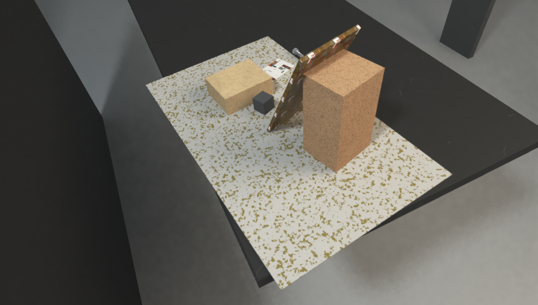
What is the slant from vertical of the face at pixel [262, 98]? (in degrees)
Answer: 90 degrees.
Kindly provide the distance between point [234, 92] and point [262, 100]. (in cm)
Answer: 6.1 cm.
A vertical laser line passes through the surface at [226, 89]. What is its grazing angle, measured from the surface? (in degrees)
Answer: 90 degrees.
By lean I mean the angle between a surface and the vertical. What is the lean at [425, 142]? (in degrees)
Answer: 90 degrees.
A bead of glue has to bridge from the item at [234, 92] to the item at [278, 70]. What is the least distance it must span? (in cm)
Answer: 0.7 cm.
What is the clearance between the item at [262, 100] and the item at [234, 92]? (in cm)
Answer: 0.9 cm.
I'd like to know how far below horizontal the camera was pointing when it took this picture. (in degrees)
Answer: 48 degrees.
